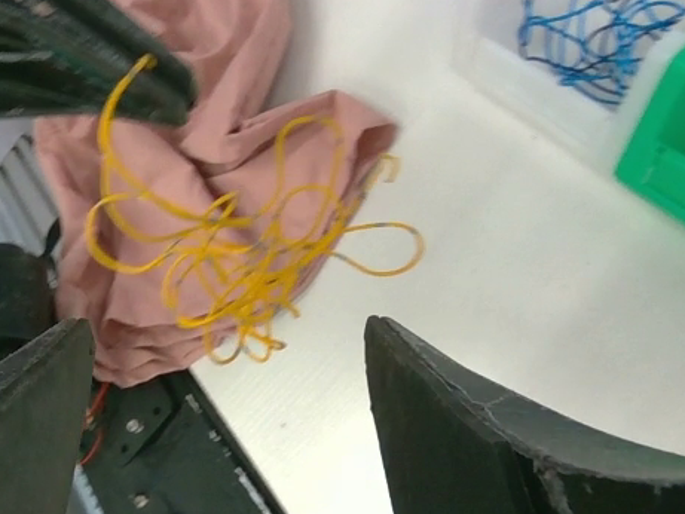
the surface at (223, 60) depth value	51 cm
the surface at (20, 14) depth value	13 cm
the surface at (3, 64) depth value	15 cm
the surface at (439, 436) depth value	10 cm
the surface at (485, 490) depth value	8 cm
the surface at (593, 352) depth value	35 cm
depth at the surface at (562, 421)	9 cm
